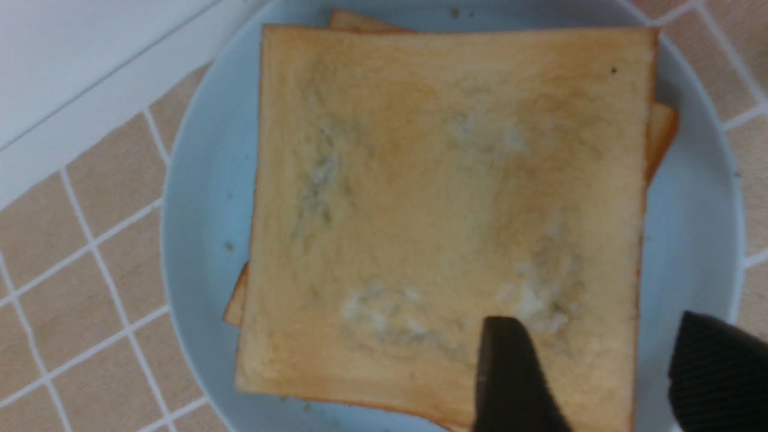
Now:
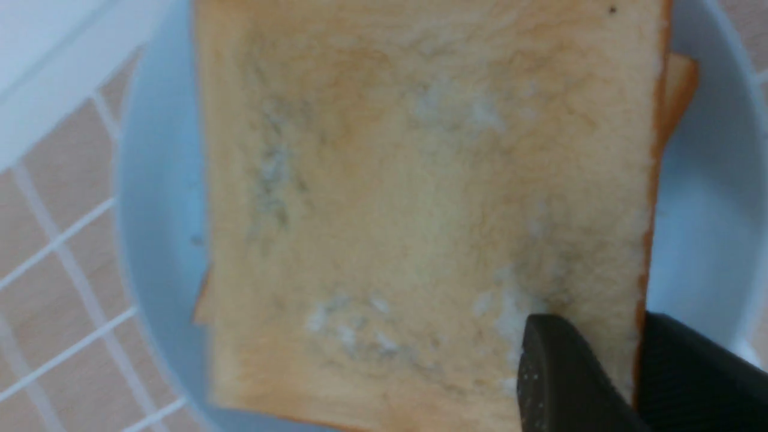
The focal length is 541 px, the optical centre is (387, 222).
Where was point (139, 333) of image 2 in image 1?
[164, 333]
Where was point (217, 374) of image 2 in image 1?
[250, 362]
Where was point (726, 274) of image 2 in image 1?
[701, 291]
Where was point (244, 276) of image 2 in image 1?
[283, 272]
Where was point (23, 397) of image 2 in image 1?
[41, 393]
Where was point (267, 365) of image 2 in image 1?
[297, 353]
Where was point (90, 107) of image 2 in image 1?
[141, 121]
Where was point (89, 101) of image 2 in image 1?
[140, 116]
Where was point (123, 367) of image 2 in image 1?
[146, 365]
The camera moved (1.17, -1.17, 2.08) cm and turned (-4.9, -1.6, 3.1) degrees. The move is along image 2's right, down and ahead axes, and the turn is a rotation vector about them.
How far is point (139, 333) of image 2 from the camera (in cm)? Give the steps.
In image 1: (164, 333)
Lens distortion: small
Without the rotation = (164, 333) rotated by (4.9, 1.6, -3.1) degrees = (189, 296)
Parallax in x = 189 − 139 = 50 px
Pixels from centre = 189 − 387 = -198 px
Depth = (focal length × move right − pixels from centre × move ahead) ÷ parallax = (541 × 1.17 − (-198) × 2.08) ÷ 50 = (632.97 − (-411.84)) ÷ 50 = 1044.81 ÷ 50 = 20.9 cm
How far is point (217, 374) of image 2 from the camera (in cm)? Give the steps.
In image 1: (250, 362)
Lens distortion: small
Without the rotation = (250, 362) rotated by (4.9, 1.6, -3.1) degrees = (275, 319)
Parallax in x = 275 − 217 = 58 px
Pixels from centre = 275 − 387 = -112 px
Depth = (focal length × move right − pixels from centre × move ahead) ÷ parallax = (541 × 1.17 − (-112) × 2.08) ÷ 58 = (632.97 − (-232.96)) ÷ 58 = 865.93 ÷ 58 = 14.9 cm
